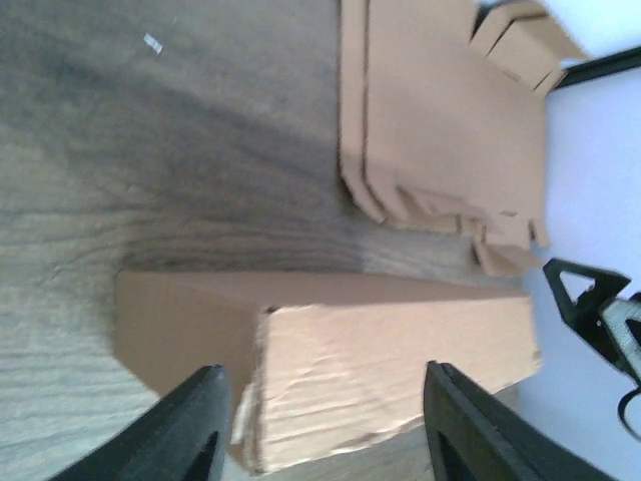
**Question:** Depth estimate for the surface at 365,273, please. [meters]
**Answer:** Around 0.455 m.

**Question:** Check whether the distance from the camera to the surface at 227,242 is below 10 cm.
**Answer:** No.

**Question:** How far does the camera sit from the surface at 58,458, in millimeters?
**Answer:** Around 251 mm.

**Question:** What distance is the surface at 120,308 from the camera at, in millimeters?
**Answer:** Around 268 mm.

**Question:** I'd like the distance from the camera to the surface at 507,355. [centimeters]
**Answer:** Around 27.6 cm.

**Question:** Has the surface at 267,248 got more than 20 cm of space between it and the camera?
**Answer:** Yes.

